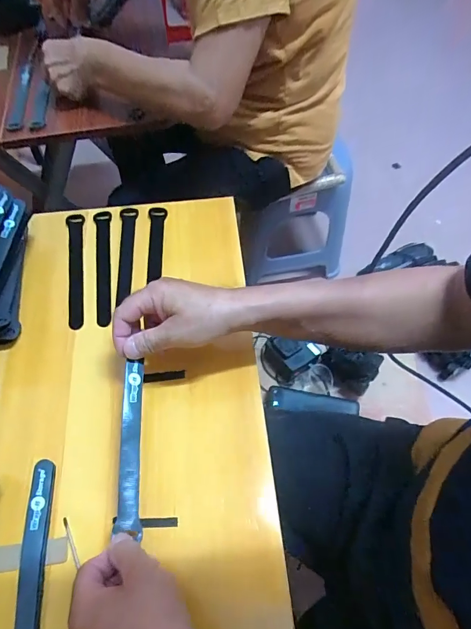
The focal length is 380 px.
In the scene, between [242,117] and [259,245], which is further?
[259,245]

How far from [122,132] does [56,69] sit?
0.401 ft

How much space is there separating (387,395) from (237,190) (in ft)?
1.637

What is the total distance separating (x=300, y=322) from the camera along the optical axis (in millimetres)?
382

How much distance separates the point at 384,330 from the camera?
394 mm

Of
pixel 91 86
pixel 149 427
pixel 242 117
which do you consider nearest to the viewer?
pixel 149 427

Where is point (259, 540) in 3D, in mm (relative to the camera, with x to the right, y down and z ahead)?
(22, 217, 336)

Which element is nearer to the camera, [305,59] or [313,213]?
[305,59]

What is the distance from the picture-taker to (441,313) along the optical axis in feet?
1.275

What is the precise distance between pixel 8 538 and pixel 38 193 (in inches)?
27.85

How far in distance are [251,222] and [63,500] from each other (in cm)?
72.9

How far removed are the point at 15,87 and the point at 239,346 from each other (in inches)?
24.87

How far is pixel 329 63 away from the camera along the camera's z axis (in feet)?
2.363

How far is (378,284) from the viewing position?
399 millimetres

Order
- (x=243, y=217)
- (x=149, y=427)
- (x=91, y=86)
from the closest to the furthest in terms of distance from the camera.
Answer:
(x=149, y=427) < (x=91, y=86) < (x=243, y=217)

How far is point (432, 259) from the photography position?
3.731 ft

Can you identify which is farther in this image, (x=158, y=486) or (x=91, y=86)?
(x=91, y=86)

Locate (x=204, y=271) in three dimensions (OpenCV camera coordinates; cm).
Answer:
(-6.1, -6.9, 72.2)

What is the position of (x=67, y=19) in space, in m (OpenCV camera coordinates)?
(-0.326, -0.542, 0.804)

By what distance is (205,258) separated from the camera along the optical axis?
2.299ft

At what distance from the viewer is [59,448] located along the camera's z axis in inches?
14.83

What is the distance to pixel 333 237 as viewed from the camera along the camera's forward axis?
108.3 cm

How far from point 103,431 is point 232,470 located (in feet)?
0.467
